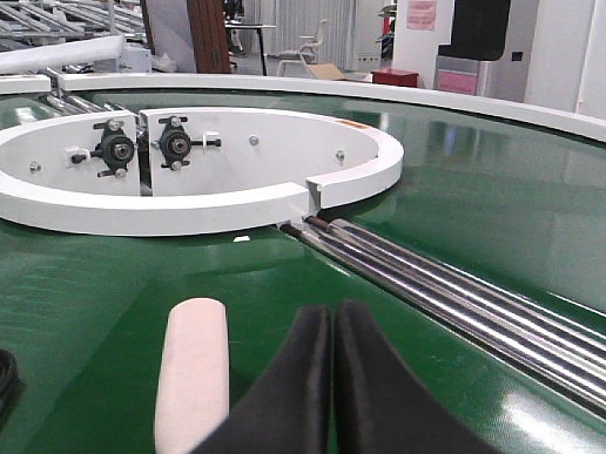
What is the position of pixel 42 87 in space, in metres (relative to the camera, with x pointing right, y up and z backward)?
(-0.645, 0.349, -1.470)

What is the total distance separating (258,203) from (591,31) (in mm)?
3241

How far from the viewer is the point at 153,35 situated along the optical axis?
2332 millimetres

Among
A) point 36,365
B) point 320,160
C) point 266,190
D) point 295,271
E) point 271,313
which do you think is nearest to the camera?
point 36,365

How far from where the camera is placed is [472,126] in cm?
130.6

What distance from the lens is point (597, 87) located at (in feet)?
10.65

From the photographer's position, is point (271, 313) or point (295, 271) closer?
point (271, 313)

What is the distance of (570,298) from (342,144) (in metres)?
0.60

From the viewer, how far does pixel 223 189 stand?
1.19 metres

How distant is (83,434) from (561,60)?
3.60 m

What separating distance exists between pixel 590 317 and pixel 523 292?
6.3cm

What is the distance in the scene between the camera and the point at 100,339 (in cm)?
46.6

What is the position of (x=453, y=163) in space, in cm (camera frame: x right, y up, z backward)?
(26.3, 11.0, -99.6)

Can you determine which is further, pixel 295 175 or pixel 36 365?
pixel 295 175

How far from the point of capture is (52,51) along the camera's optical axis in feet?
6.21

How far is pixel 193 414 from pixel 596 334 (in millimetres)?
352

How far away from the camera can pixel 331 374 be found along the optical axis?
0.359 ft

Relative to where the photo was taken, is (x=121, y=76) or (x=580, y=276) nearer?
(x=580, y=276)

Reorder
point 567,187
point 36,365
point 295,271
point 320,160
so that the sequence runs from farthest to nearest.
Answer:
point 320,160
point 567,187
point 295,271
point 36,365

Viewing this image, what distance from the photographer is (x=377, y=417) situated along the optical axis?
0.255 feet

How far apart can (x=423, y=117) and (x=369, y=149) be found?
47.6 cm

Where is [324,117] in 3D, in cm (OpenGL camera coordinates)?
(4.3, 21.6, -113.5)

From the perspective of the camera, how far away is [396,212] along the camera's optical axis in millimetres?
756
